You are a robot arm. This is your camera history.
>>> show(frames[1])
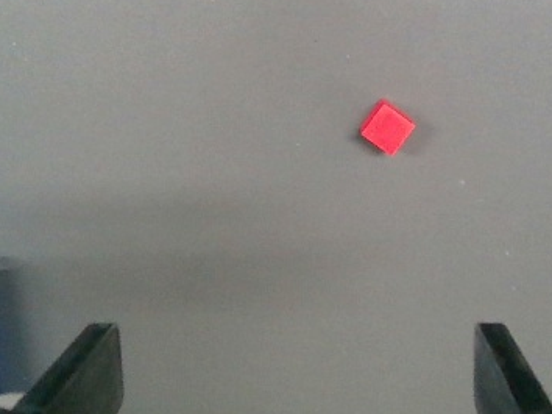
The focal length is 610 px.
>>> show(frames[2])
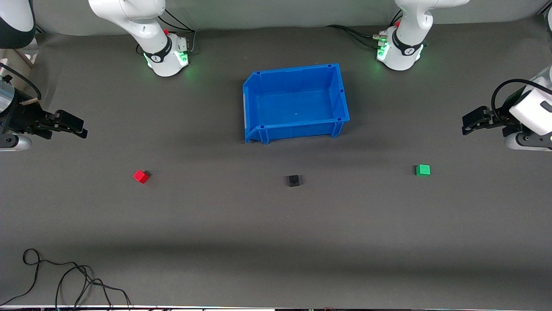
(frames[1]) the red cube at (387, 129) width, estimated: 41 mm
